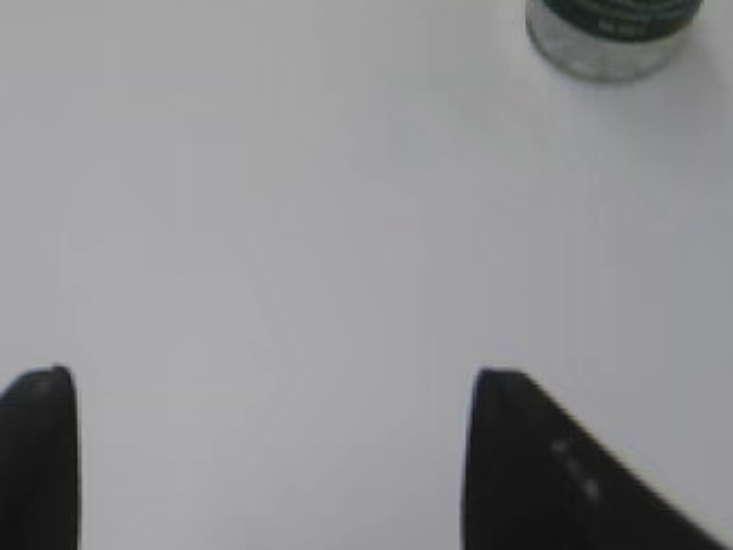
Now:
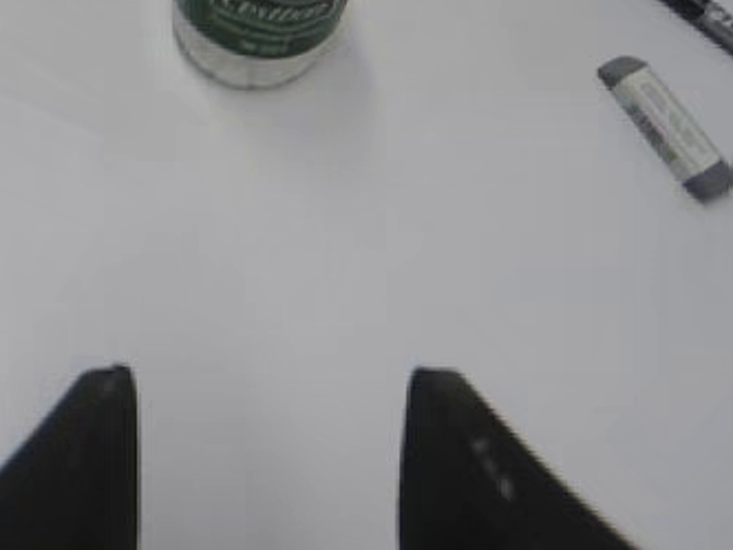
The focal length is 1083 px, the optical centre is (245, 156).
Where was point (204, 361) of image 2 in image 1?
[549, 314]
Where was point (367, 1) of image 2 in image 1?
[720, 10]
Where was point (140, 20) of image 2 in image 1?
[494, 17]
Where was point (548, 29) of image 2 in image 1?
out of view
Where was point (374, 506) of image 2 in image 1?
[725, 472]
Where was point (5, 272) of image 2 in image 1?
[364, 216]
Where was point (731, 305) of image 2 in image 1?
out of view
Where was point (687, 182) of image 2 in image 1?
out of view
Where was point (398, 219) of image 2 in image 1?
out of view
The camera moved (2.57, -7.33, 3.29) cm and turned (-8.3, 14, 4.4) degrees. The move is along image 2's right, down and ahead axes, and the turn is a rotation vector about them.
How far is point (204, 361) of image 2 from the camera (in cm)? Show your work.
In image 1: (549, 314)
Lens distortion: small
Without the rotation = (549, 314) rotated by (8.3, -14, -4.4) degrees = (280, 140)
Shift in y = 140 - 361 = -221 px
Pixels from centre = 140 - 156 = -16 px
Depth = (focal length * move down - pixels from centre * move ahead) / shift = (1083 * (-7.33) - (-16) * 3.29) / (-221) = (-7938.39 - (-52.64)) / (-221) = -7885.75 / (-221) = 35.7 cm
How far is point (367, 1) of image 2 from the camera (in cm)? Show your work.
In image 1: (720, 10)
Lens distortion: small
Without the rotation = (720, 10) rotated by (8.3, -14, -4.4) degrees = (422, -163)
Shift in y = -163 - 1 = -164 px
Pixels from centre = -163 - 156 = -319 px
Depth = (focal length * move down - pixels from centre * move ahead) / shift = (1083 * (-7.33) - (-319) * 3.29) / (-164) = (-7938.39 - (-1049.51)) / (-164) = -6888.88 / (-164) = 42.0 cm
